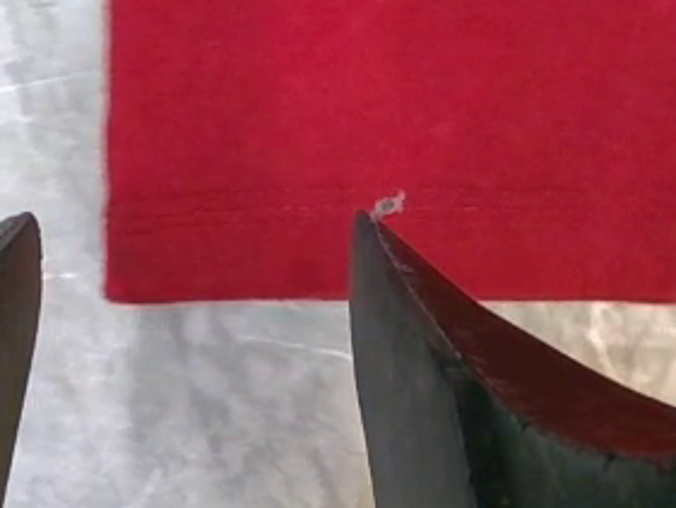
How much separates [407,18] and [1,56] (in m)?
0.079

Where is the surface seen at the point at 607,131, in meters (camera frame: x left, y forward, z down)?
(-0.053, 0.193, -0.025)

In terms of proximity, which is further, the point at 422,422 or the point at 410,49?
the point at 410,49

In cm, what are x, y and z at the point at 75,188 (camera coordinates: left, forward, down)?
(5.4, 19.0, -1.3)

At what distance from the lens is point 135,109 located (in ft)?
0.599

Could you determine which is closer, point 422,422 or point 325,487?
point 422,422

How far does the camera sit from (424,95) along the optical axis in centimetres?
18.6

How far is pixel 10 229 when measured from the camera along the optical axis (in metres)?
0.136

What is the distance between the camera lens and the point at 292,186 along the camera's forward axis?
194 millimetres

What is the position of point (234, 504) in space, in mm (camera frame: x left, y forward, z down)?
(25, 236, 60)

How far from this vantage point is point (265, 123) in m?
0.186

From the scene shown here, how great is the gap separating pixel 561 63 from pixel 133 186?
88 millimetres

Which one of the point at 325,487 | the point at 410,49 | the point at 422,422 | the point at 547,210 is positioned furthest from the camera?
the point at 325,487

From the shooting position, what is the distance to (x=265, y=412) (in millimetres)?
223

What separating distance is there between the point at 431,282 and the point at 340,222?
83 millimetres

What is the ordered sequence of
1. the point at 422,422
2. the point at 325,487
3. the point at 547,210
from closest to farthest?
the point at 422,422 < the point at 547,210 < the point at 325,487

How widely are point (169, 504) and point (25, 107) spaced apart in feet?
0.348

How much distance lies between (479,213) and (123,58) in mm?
79

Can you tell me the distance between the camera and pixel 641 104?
191mm

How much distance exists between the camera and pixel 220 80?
18.1cm

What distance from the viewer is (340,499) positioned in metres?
0.238

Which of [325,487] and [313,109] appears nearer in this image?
[313,109]

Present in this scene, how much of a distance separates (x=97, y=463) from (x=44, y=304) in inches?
1.78
